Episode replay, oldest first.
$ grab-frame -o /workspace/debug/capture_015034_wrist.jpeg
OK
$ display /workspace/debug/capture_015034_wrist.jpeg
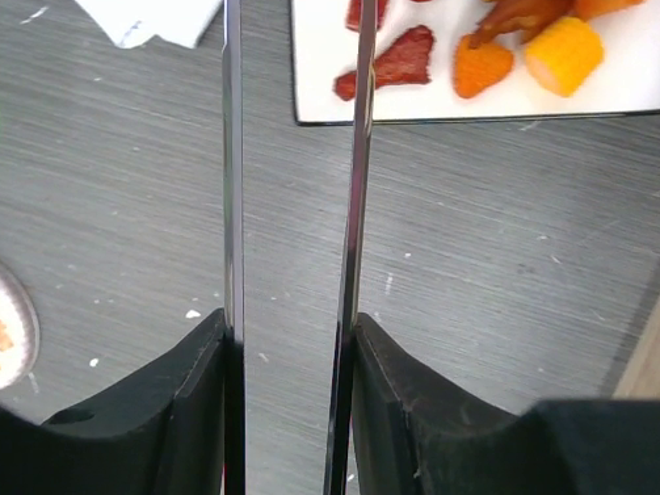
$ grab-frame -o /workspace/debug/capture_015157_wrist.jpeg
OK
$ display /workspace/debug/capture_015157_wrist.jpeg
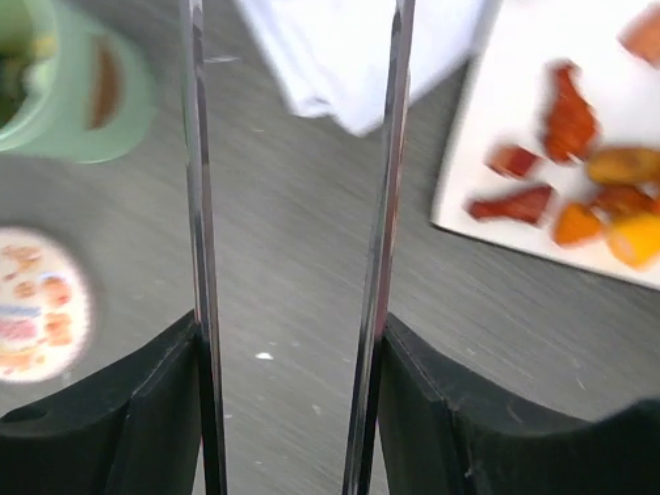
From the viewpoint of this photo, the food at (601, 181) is 397 mm away.
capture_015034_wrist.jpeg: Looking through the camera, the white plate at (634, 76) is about 292 mm away.
